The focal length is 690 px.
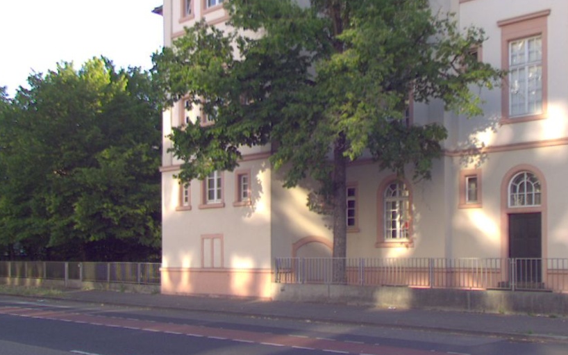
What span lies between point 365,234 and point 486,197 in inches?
179

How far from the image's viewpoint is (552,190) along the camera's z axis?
68.0ft

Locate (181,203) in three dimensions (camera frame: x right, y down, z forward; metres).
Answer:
(-3.84, 0.95, 26.06)

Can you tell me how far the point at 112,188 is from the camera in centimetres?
3123

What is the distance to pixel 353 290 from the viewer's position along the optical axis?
795 inches

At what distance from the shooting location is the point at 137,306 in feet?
74.6

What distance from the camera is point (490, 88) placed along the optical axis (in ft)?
64.4

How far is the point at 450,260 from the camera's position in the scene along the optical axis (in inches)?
893

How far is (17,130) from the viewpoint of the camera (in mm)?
34434

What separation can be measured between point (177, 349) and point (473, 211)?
13.7 meters

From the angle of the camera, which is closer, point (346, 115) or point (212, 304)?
point (346, 115)

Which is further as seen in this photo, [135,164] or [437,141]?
[135,164]

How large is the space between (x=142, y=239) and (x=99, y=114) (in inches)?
313

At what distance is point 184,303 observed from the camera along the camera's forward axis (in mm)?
23301

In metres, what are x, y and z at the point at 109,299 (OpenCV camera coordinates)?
(-6.65, 4.50, 26.04)

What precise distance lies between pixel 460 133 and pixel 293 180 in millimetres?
5751

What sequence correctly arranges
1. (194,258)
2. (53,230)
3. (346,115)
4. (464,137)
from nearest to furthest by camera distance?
(346,115) → (464,137) → (194,258) → (53,230)

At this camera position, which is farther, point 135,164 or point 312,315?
point 135,164

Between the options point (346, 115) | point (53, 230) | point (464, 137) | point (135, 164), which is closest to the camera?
point (346, 115)

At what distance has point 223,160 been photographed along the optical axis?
69.1ft

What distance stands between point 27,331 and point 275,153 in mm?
10981

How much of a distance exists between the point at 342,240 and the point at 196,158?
532 centimetres

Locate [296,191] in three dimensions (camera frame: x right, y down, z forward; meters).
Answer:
(0.43, 0.49, 23.82)
